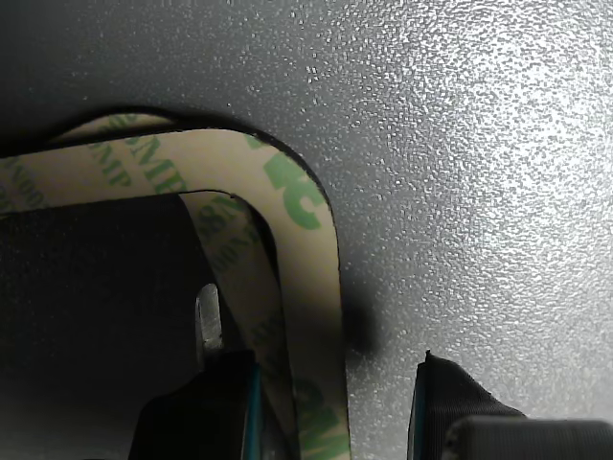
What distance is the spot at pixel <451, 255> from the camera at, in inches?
5.2 in
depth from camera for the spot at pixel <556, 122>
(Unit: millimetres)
121 mm
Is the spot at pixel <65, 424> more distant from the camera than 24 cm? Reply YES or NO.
NO
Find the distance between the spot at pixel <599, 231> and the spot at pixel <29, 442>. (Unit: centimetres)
14.4 cm
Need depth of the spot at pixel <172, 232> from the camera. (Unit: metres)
0.124 m
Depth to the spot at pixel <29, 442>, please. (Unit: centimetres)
14.3 cm
